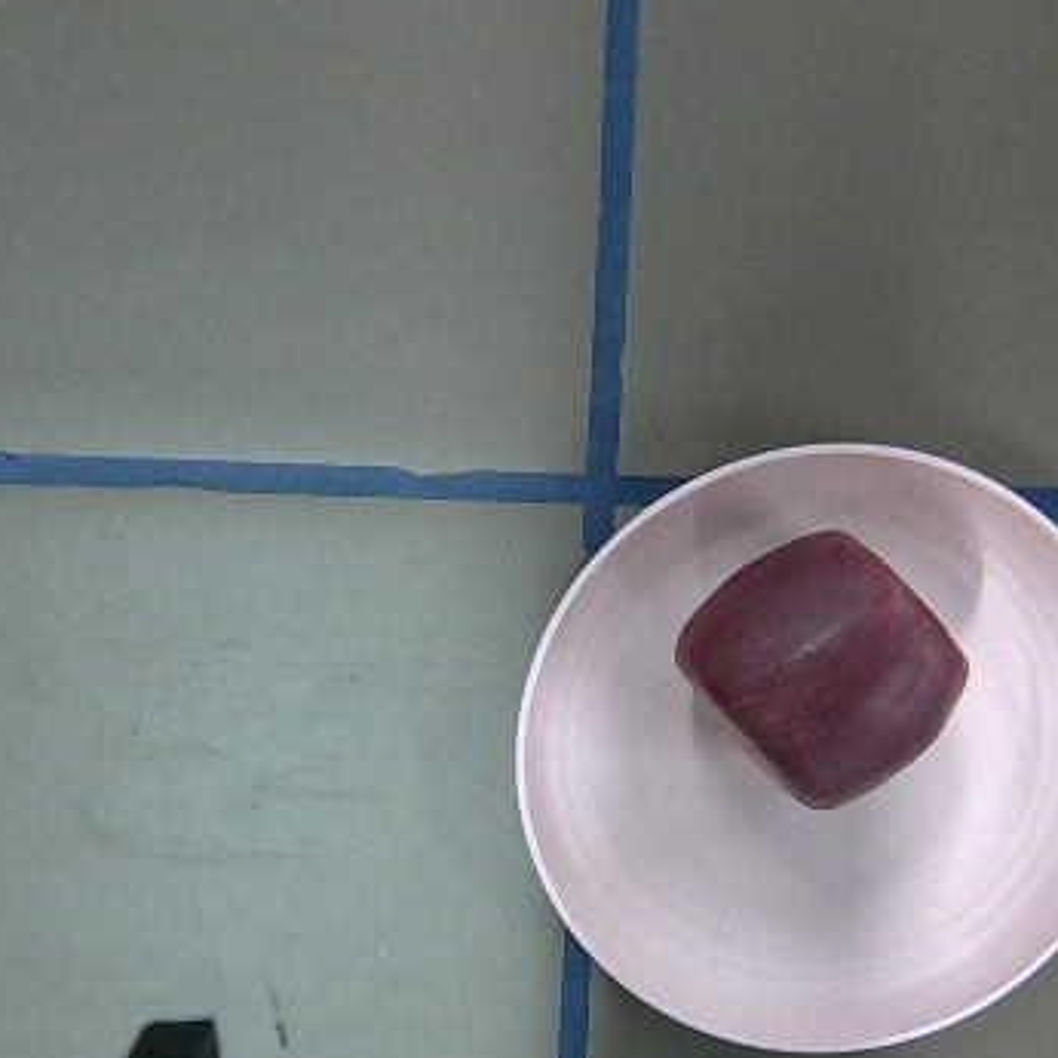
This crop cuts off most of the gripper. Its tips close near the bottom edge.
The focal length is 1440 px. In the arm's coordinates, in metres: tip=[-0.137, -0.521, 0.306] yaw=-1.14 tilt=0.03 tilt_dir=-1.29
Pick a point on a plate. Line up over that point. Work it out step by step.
Plate: pixel (777, 924)
Where the gripper would land: (576, 634)
Gap right in the image ≈ 0.067 m
Gap up in the image ≈ -0.103 m
Image right, in the arm's axes = (cos(yaw), sin(yaw)) = (cos(-1.14), sin(-1.14)) = (0.418, -0.909)
Image up, in the arm's axes = (-sin(yaw), cos(yaw)) = (0.909, 0.418)
Move = gap right × image right + gap up × image up = 0.067 × (0.418, -0.909) + (-0.103) × (0.909, 0.418) = (-0.066, -0.104) m
Goal = tip + move = (-0.137, -0.521) + (-0.066, -0.104) = (-0.203, -0.625) m
Length of the move = √((-0.066)² + (-0.104)²) = 0.123 m
Already lined up (within 0.02 m)? 0.123 ≥ 0.02, so no
